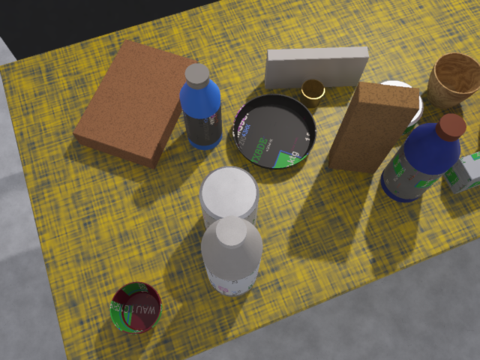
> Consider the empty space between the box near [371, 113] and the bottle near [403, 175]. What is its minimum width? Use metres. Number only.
0.010
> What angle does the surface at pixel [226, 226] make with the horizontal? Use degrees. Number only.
0
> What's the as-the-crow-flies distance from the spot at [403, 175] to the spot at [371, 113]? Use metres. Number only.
0.118
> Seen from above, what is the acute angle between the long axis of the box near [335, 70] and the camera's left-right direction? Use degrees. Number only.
3
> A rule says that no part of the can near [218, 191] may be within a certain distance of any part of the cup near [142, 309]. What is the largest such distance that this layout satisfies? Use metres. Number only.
0.104
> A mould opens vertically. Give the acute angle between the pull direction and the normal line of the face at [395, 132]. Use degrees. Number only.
90
